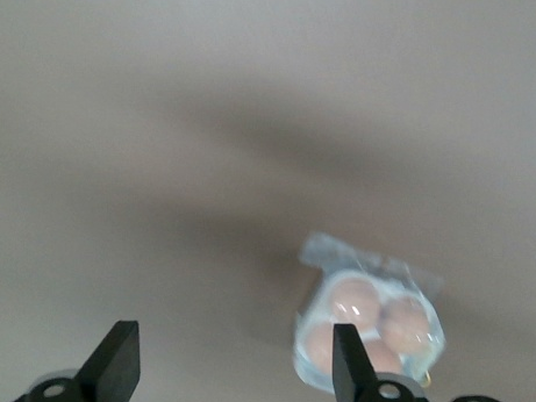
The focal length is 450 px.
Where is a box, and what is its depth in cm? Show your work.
Position in the image: (367, 325)
Endpoints: (298, 311), (439, 322)
Size in the image = √((439 − 298)² + (322 − 311)²) = 141 px
Physical size ≈ 12.3 cm
Distance = focal length × physical size / size in the image = 450 × 12.3 / 141 = 39.3 cm
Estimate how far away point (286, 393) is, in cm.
44.8
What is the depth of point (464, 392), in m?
0.45
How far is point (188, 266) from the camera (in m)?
0.40
